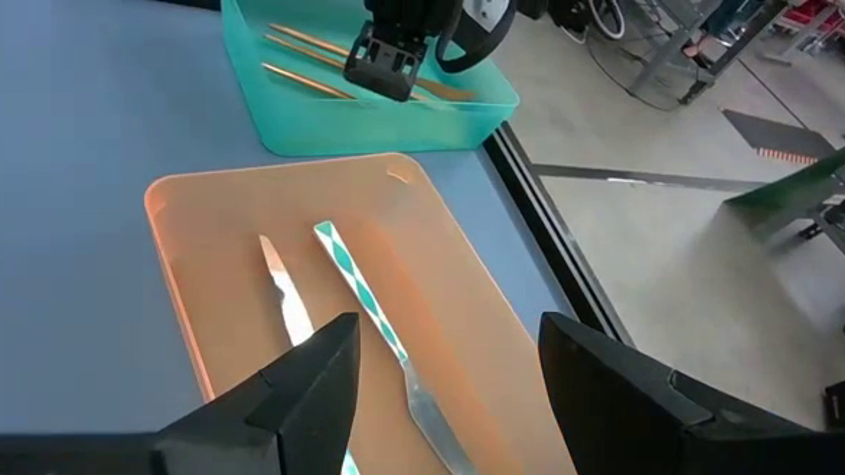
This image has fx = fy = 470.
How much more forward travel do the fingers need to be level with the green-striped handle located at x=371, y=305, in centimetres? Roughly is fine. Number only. 20
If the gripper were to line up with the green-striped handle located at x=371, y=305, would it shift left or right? left
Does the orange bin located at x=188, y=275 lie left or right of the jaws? left
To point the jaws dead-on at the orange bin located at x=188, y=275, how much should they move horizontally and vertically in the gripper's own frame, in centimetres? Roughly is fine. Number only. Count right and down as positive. [-16, 6]
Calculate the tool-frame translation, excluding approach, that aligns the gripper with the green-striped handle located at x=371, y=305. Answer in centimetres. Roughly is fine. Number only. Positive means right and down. [-4, 9]
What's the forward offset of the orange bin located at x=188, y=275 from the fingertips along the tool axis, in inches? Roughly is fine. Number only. 7
